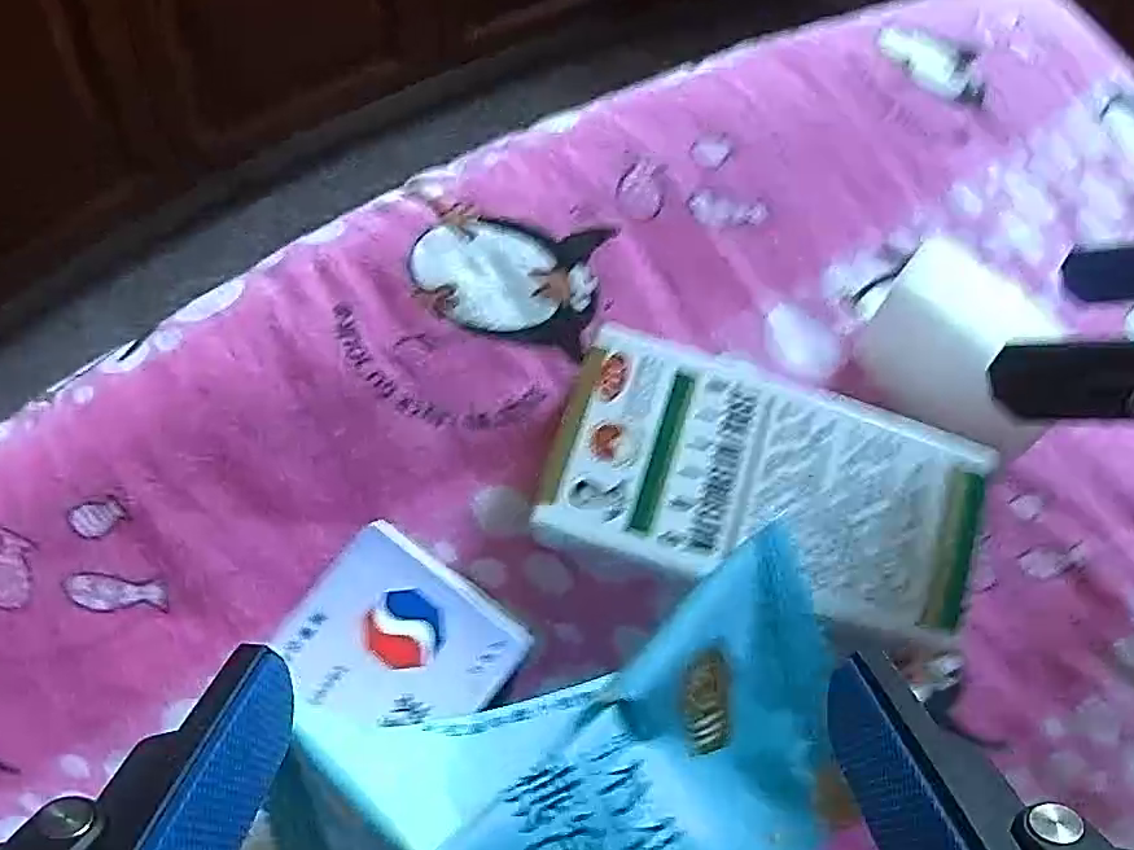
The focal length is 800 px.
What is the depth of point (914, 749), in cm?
8.5
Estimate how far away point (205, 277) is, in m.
0.96
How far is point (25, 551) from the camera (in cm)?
16.0
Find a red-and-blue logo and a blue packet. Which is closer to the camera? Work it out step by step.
Red-and-blue logo: pixel (401, 629), depth ~ 17.1 cm
Blue packet: pixel (587, 845), depth ~ 11.8 cm
Compare the depths: 11.8 < 17.1
Closer: blue packet
